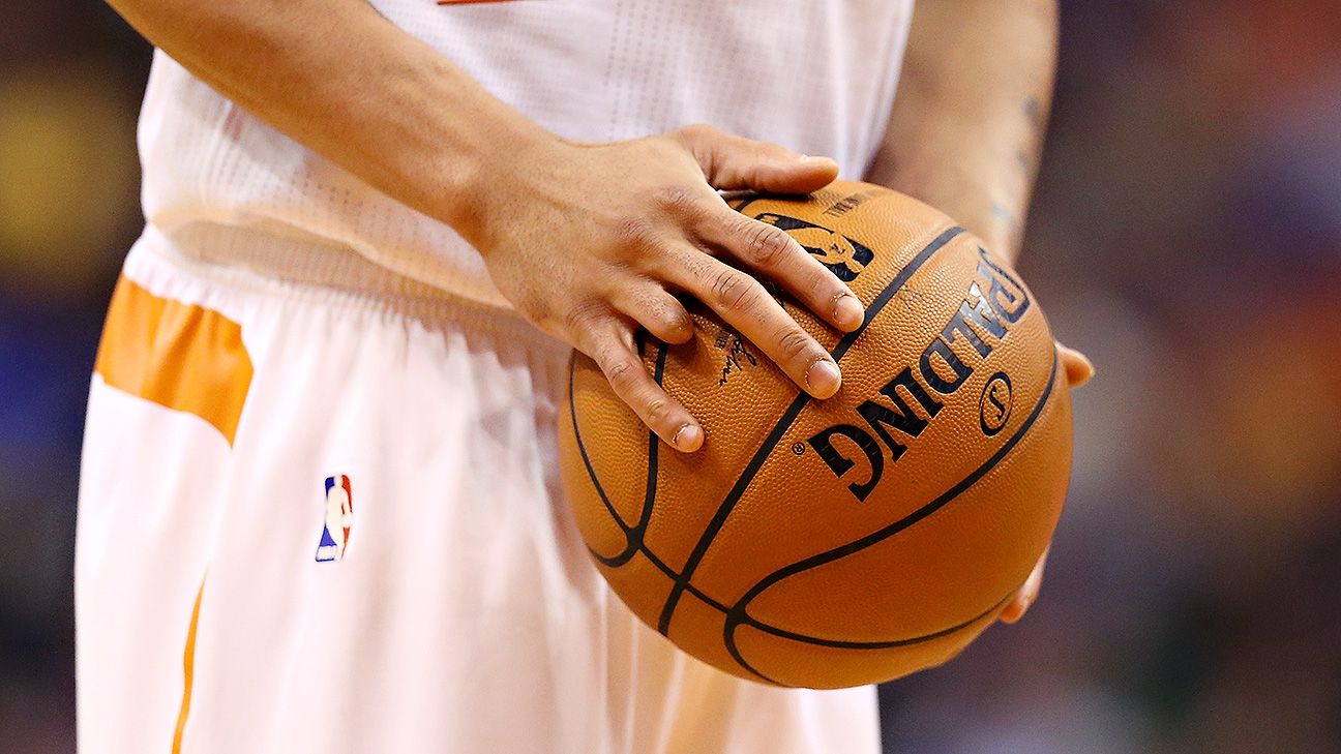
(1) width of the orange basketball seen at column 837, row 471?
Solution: roughly 23.8 centimetres
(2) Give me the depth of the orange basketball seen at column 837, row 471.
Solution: The camera is 86.4 centimetres from the orange basketball seen at column 837, row 471.
